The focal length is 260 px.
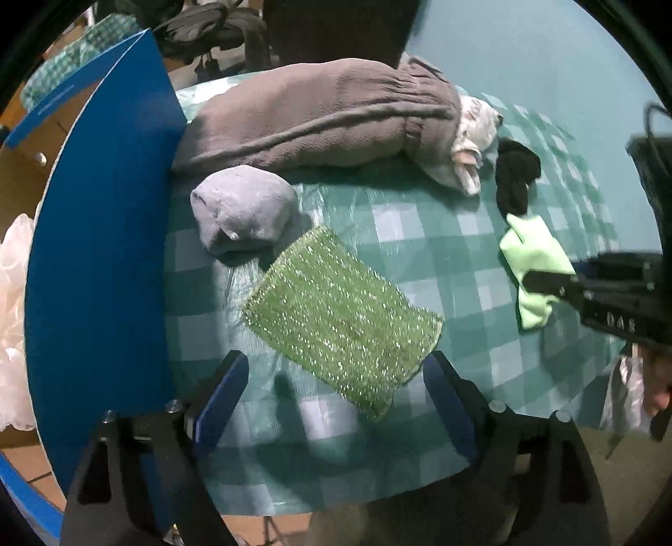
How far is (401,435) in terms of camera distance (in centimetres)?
14.5

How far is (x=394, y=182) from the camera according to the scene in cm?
18.5

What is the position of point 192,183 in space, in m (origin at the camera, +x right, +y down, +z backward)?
(-0.110, -0.078, -0.168)

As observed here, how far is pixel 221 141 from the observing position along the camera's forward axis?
15.5 cm

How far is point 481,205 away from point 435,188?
0.047 metres

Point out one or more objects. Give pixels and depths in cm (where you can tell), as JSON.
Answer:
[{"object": "green checked tablecloth", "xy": [441, 235], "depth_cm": 18.0}, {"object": "rolled grey sock", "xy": [244, 208], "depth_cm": 13.3}, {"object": "light green cloth", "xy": [531, 261], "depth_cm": 15.0}, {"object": "glittery green scrub cloth", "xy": [342, 321], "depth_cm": 15.4}, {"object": "blue box wall", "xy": [97, 252]}]

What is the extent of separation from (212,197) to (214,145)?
61mm

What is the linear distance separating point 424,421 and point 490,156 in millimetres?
256

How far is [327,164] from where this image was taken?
17.8 centimetres

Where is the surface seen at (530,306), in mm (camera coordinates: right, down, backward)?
(152, 18, -157)

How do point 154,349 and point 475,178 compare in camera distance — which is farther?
point 475,178

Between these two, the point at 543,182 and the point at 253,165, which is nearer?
the point at 253,165

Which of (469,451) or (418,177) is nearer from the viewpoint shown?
(469,451)

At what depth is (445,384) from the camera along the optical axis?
8.3 centimetres

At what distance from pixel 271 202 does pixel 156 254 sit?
0.299 feet

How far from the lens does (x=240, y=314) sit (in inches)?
6.01

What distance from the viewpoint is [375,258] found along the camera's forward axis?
0.170 metres

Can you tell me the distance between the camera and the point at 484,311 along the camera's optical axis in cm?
17.0
